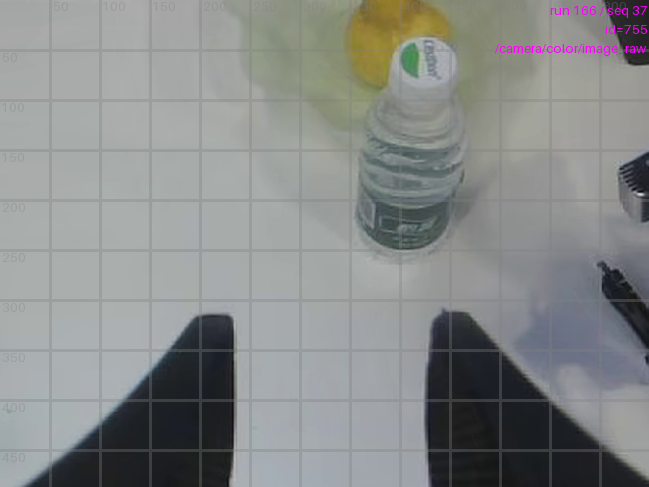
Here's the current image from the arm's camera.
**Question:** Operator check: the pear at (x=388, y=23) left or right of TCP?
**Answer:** right

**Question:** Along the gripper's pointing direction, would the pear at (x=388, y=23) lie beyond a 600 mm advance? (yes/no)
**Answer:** no

